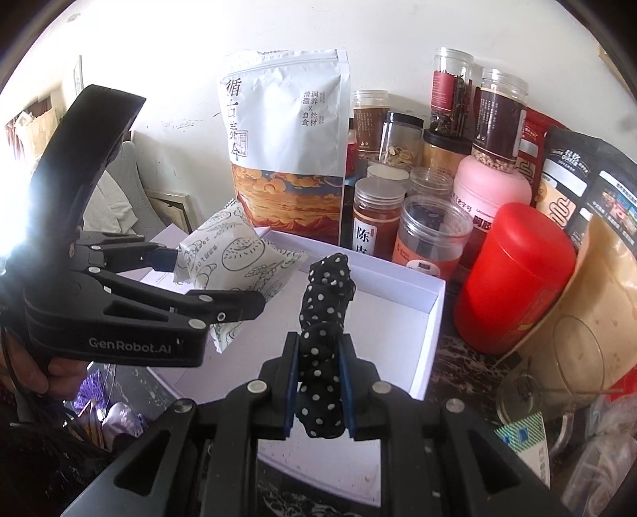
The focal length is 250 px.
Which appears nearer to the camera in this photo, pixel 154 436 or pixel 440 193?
pixel 154 436

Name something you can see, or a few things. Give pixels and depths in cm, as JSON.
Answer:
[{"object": "tall printed pouch", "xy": [287, 143], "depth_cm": 24.1}, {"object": "black polka-dot scrunchie", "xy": [325, 318], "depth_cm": 11.9}, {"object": "red canister", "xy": [514, 278], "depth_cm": 16.6}]

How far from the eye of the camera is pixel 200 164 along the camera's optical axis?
642 millimetres

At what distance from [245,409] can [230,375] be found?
0.188 m

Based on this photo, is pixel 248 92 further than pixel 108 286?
Yes

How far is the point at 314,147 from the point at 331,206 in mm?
76

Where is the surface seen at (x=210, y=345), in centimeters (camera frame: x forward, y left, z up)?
(25.2, 12.0, -8.0)

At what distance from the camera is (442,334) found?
258 millimetres

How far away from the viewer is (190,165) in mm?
663

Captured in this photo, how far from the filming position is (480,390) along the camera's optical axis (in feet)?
0.661

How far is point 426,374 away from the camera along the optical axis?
6.67 inches

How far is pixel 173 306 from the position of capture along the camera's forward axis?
9.6cm

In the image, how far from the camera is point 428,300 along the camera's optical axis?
26.2 cm

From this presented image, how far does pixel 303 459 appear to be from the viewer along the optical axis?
0.168 meters

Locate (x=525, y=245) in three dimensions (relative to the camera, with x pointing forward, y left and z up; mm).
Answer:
(148, -175, 25)

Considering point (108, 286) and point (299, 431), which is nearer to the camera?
point (108, 286)

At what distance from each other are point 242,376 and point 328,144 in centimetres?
25.6

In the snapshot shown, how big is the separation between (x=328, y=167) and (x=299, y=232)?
9.5cm
